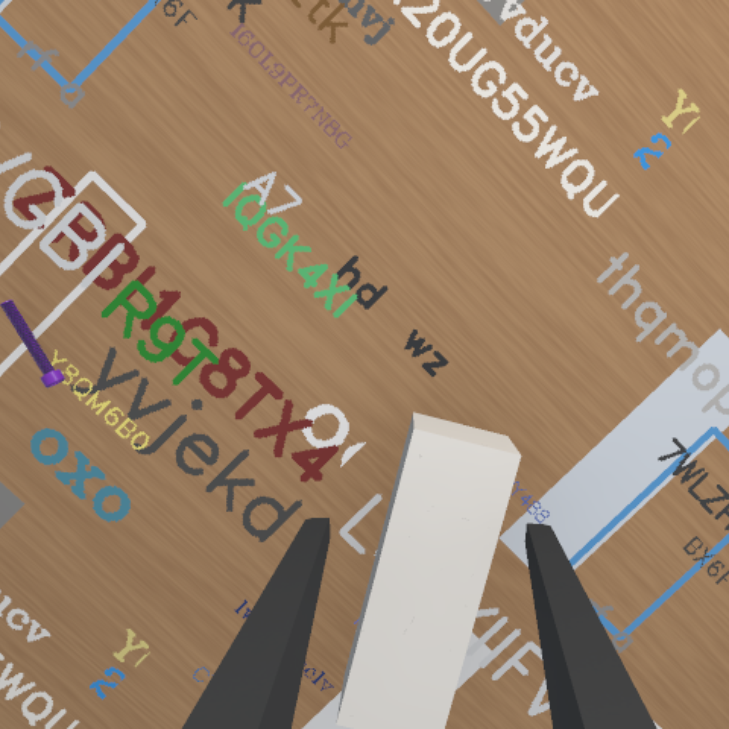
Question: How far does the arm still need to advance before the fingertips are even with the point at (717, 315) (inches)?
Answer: 1.5 in

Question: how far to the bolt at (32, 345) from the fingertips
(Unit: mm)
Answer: 105 mm

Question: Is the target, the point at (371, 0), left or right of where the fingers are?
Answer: Left

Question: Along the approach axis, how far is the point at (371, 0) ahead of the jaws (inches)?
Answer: 2.1 in

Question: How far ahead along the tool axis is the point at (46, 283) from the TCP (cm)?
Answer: 3.3 cm

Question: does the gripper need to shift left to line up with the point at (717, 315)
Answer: Nope

